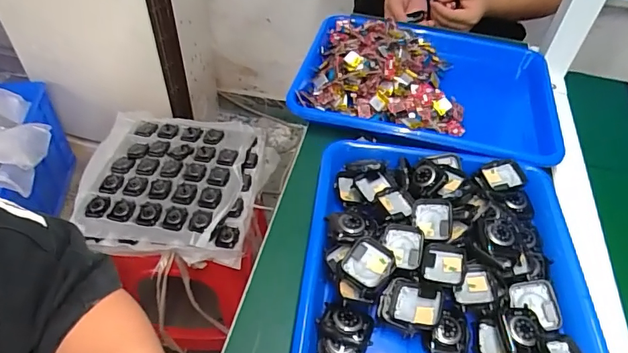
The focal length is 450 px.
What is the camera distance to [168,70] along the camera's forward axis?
4.042ft

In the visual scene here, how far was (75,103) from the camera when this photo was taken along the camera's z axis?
53.00 inches

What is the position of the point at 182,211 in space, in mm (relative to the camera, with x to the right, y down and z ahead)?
(-238, 62, 806)

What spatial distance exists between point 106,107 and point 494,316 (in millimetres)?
1270

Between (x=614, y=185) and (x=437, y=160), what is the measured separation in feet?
1.621

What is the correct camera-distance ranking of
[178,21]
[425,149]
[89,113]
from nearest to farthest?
[425,149] < [178,21] < [89,113]

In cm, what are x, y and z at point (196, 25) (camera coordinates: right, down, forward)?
(-34.7, -44.6, 131.7)

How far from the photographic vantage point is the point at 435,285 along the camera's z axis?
1.247 ft

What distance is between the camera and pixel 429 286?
38.1 cm

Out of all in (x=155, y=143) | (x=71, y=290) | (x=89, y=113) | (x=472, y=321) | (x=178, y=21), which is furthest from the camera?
(x=89, y=113)

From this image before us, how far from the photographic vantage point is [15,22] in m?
1.186

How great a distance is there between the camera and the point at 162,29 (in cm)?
116.2

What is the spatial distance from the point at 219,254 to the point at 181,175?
182 mm

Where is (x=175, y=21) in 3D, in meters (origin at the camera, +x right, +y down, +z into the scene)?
(-0.377, -0.422, 1.214)

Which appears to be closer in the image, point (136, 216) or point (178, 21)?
point (136, 216)

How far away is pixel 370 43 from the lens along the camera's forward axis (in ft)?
2.007

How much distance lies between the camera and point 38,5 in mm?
1112

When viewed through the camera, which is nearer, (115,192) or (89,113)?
(115,192)

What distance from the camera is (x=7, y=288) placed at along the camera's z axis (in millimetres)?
293

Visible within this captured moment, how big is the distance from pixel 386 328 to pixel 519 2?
70.7 cm

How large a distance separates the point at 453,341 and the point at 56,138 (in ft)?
4.669

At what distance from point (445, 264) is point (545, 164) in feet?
0.634

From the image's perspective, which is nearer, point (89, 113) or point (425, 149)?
point (425, 149)
